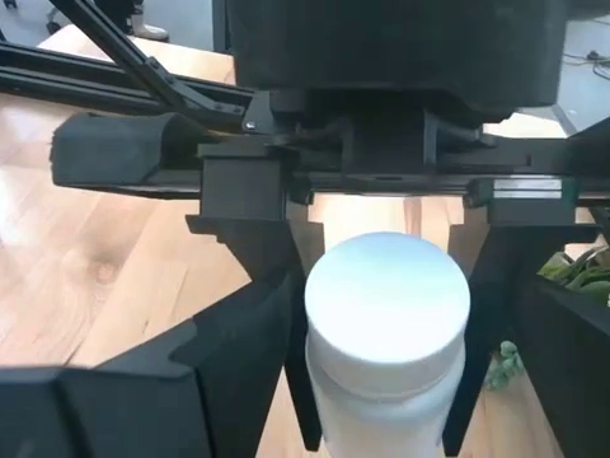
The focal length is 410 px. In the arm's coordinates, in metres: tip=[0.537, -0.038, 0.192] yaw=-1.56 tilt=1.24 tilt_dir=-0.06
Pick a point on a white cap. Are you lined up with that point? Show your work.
White cap: pixel (388, 298)
Where the gripper would land if lowered vertically: (400, 299)
Error right in the picture ≈ -0.009 m
Error up in the picture ≈ -0.017 m
Picture right, in the arm's axes = (cos(yaw), sin(yaw)) = (cos(-1.56), sin(-1.56)) = (0.011, -1.000)
Picture up, in the arm's axes = (-sin(yaw), cos(yaw)) = (1.000, 0.011)
Move = error right × picture right + error up × picture up = -0.009 × (0.011, -1.000) + (-0.017) × (1.000, 0.011) = (-0.017, 0.009) m
Goal = tip + move = (0.537, -0.038) + (-0.017, 0.009) = (0.520, -0.029) m
Length of the move = √((-0.017)² + 0.009²) = 0.019 m
Lined up (within 0.02 m)? 0.019 < 0.02, so yes
